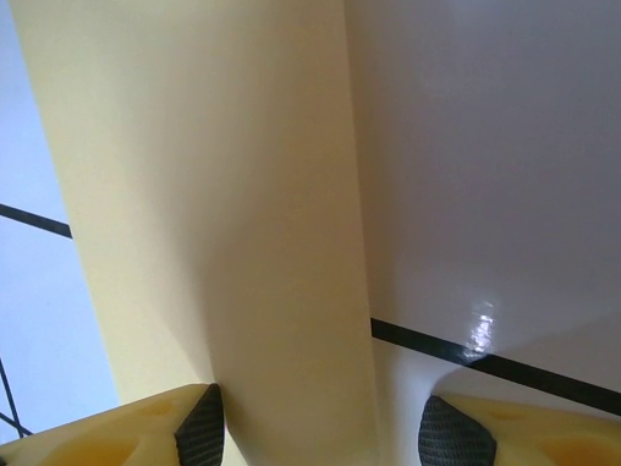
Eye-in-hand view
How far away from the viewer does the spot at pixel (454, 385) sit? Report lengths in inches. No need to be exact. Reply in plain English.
From where the picture was taken, the spot at pixel (454, 385) is about 3 in away.
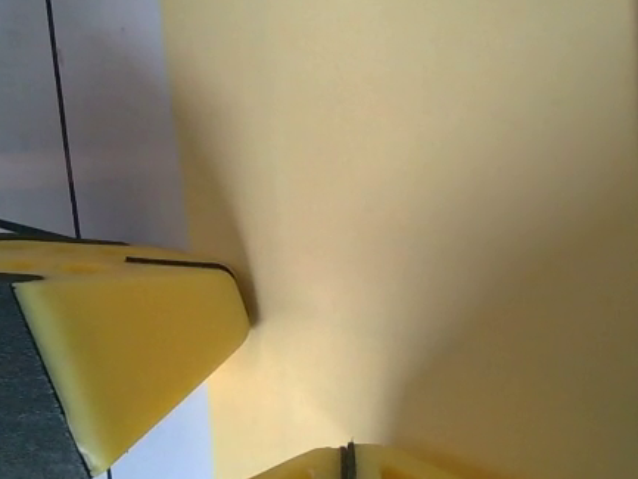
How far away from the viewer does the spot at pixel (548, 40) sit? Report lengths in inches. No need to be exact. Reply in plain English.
From where the picture was taken, the spot at pixel (548, 40) is about 3 in away.
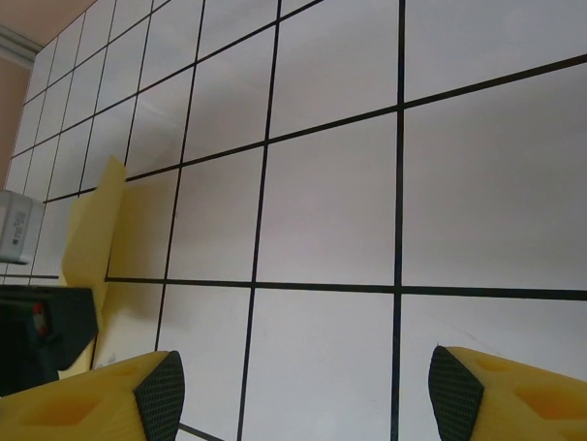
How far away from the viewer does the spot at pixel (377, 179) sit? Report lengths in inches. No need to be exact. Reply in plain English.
From where the picture was taken, the spot at pixel (377, 179) is about 8 in away.
